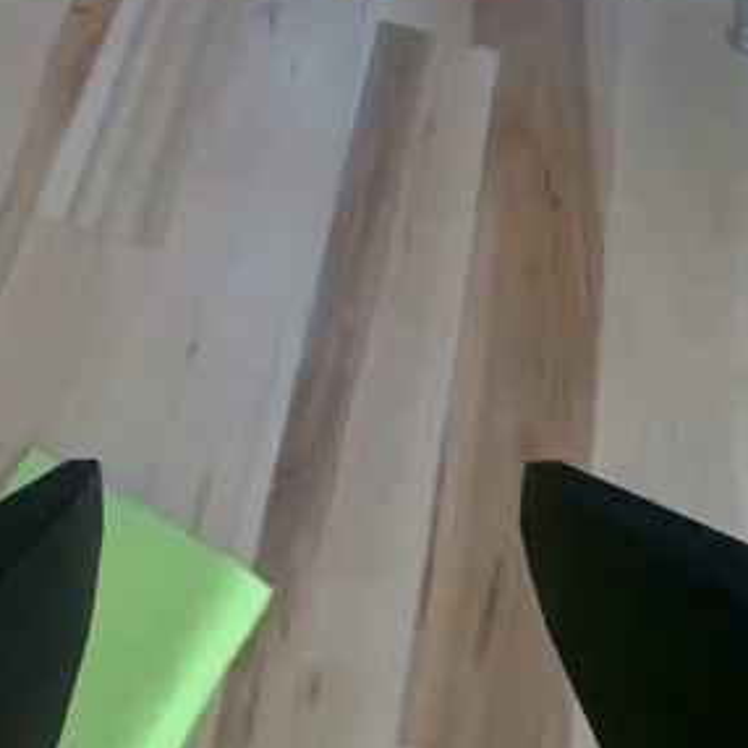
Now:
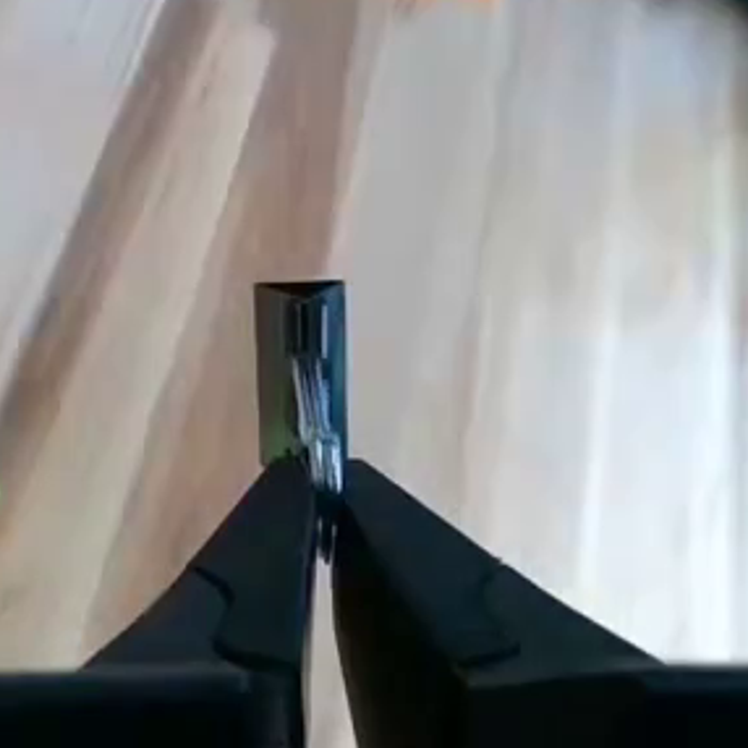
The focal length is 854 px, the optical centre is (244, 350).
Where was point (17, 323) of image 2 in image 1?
[276, 400]
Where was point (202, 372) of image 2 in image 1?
[482, 421]
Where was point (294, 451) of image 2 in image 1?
moved
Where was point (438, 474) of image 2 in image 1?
out of view
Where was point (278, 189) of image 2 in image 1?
[531, 208]
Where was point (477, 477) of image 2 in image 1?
out of view
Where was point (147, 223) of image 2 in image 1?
[394, 274]
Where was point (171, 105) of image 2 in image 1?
[397, 149]
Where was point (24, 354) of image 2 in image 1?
[289, 431]
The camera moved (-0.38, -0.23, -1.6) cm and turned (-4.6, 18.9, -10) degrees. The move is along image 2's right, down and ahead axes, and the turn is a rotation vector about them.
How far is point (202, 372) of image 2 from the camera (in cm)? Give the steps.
In image 1: (482, 421)
Lens distortion: small
With the camera's turn undone = (482, 421) rotated by (4.6, -18.9, 10) degrees = (186, 365)
Disparity in x = 186 - 202 = -16 px
Pixels from centre = 186 - 244 = -58 px
Depth = (focal length * move right - pixels from centre * move ahead) / disparity = (854 * (-0.38) - (-58) * (-1.6)) / (-16) = (-324.52 - 92.8) / (-16) = -417.32 / (-16) = 26.1 cm
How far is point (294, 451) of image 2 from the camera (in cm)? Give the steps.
In image 1: it moved, so can't triangulate
Depth: about 10.6 cm
